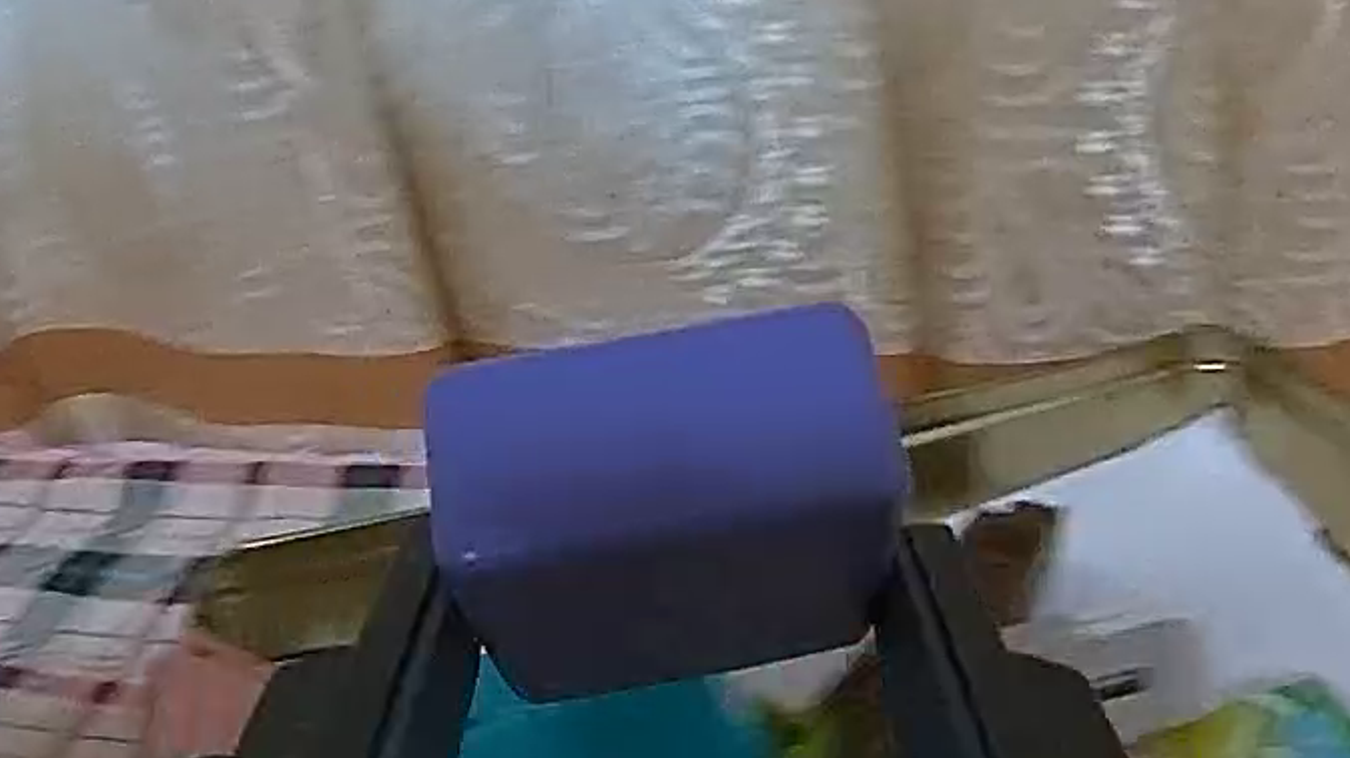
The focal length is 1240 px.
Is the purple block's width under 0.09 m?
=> yes
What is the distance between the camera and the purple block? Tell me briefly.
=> About 0.098 m from the camera.
